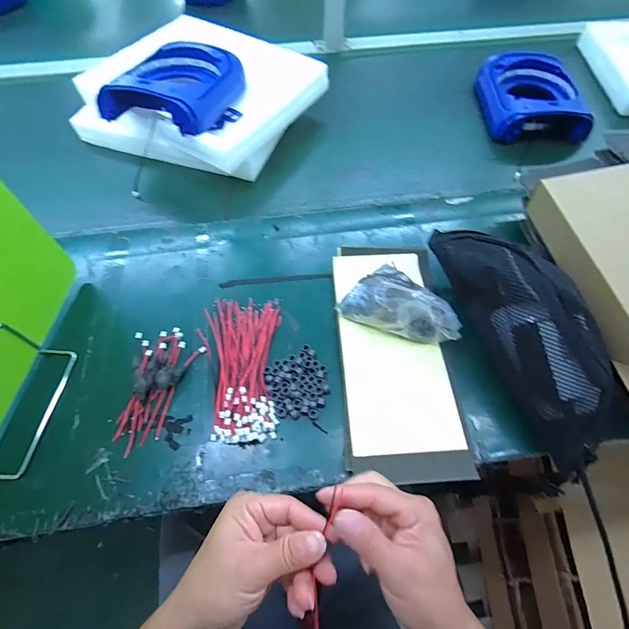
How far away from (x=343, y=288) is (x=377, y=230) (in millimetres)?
128

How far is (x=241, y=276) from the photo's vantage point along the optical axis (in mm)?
521

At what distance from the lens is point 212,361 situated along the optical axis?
44.9 cm

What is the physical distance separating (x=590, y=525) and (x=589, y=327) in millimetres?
923

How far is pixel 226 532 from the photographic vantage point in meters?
0.26

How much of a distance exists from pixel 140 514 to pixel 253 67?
0.72m

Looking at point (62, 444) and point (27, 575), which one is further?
point (27, 575)

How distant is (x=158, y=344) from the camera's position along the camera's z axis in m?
0.45

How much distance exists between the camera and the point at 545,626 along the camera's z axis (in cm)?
67.3

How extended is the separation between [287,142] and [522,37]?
61.8 cm

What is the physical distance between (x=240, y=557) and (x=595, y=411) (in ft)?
1.14

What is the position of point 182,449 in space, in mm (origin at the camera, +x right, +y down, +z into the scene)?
(-144, 148, 398)

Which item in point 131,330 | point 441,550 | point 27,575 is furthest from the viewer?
point 27,575

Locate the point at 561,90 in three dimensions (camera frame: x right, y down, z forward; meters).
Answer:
(0.454, -0.411, 0.670)

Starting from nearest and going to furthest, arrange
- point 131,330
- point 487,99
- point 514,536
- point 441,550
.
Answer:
1. point 441,550
2. point 131,330
3. point 487,99
4. point 514,536

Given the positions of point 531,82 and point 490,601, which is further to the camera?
point 490,601

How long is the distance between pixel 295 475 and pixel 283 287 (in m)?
0.24

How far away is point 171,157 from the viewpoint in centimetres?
57.1

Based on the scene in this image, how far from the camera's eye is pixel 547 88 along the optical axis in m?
0.68

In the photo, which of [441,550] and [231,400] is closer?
[441,550]

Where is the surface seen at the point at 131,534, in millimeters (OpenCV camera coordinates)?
(-484, 584, 969)

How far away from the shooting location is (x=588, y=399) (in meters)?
0.35

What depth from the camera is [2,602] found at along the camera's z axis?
0.85 m
